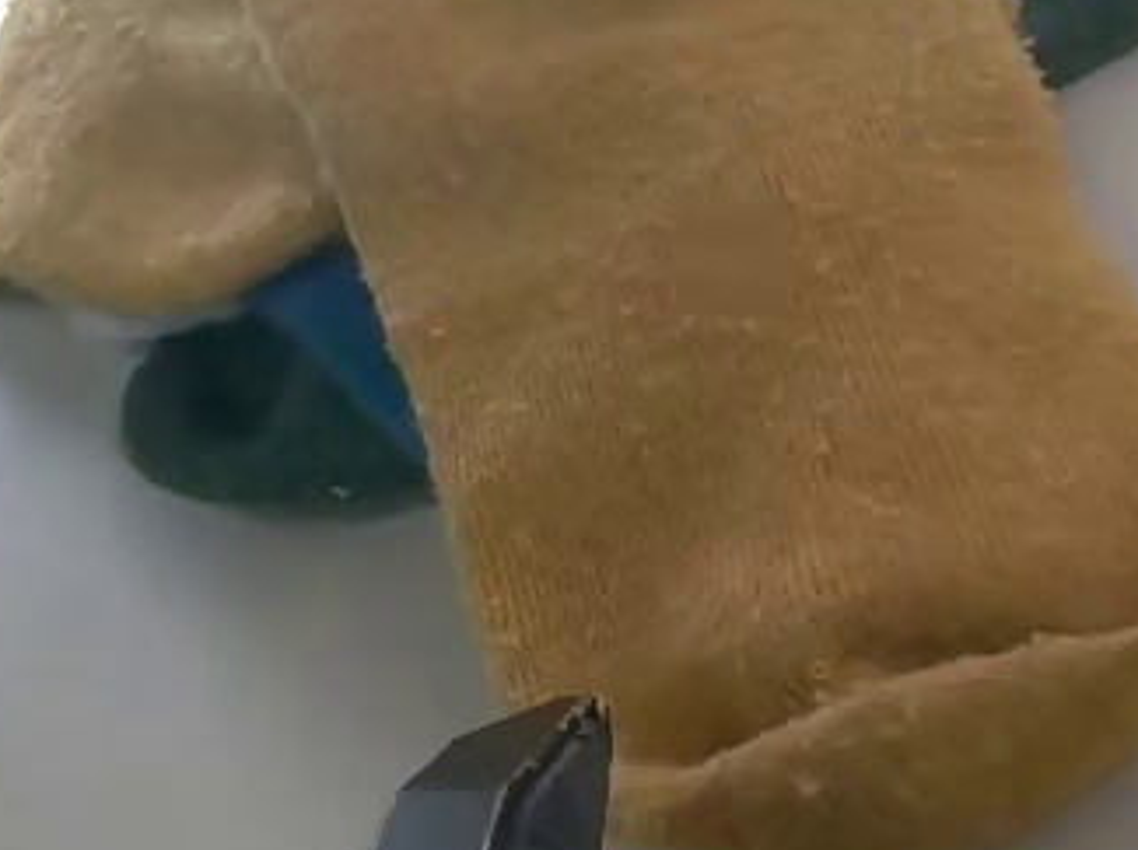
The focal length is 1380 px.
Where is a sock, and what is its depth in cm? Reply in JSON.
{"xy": [831, 463], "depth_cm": 12.4}
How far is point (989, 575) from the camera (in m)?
0.114
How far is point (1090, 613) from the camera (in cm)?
11.3
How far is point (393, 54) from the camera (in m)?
0.158
